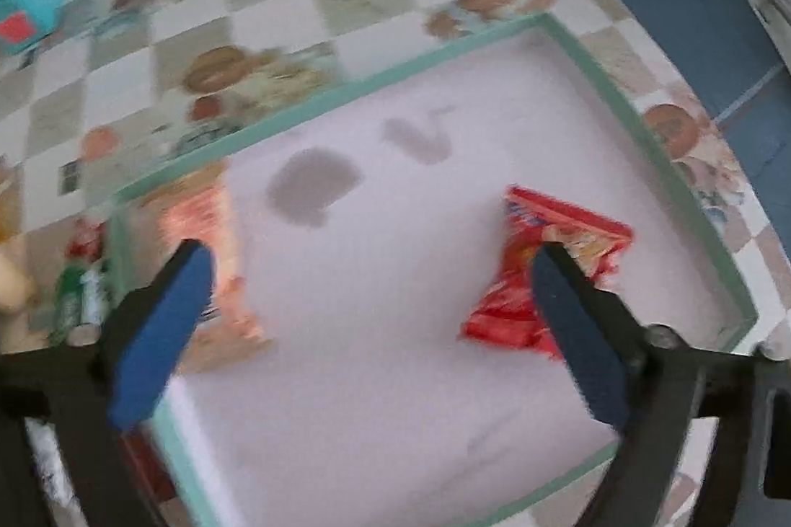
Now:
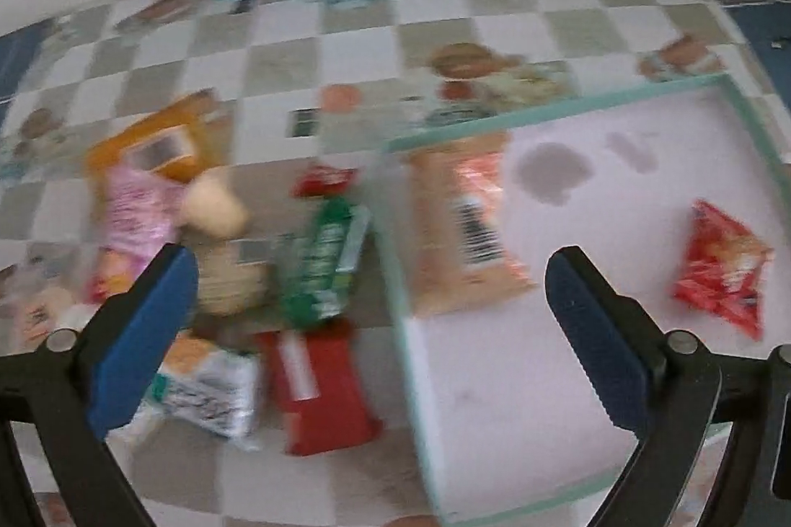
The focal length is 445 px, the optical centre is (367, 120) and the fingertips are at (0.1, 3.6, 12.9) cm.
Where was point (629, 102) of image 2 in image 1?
[409, 76]
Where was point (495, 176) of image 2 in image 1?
[212, 216]
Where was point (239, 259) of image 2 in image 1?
[27, 332]
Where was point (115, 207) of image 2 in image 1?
out of view
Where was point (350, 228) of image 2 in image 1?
[83, 296]
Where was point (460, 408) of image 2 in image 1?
[246, 467]
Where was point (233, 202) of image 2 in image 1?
[15, 275]
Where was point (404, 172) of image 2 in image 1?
[138, 222]
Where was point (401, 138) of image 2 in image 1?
[134, 183]
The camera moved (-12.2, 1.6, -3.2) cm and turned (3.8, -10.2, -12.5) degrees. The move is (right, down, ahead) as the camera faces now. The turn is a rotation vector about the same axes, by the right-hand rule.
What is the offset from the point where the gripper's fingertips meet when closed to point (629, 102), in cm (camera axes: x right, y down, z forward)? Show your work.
In image 1: (409, 76)
Lens distortion: too large to triangulate
Estimated depth ≈ 29.9 cm
Right of the camera ≈ 20.2 cm
Down from the camera ≈ -1.4 cm
From the fingertips = (right, down, depth) - fingertips = (20.2, -1.4, 29.9) - (0.1, 3.6, 12.9) = (20.1, -5.0, 17.0) cm
If I closed now, would that point be between the fingertips? no
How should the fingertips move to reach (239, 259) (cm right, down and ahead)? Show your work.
In image 1: (27, 332)
Lens distortion: too large to triangulate
Estimated depth ≈ 25.2 cm
Right of the camera ≈ -7.8 cm
Down from the camera ≈ 8.4 cm
From the fingertips = (right, down, depth) - fingertips = (-7.8, 8.4, 25.2) - (0.1, 3.6, 12.9) = (-7.9, 4.8, 12.3) cm
If I closed now, would that point be between the fingertips? no
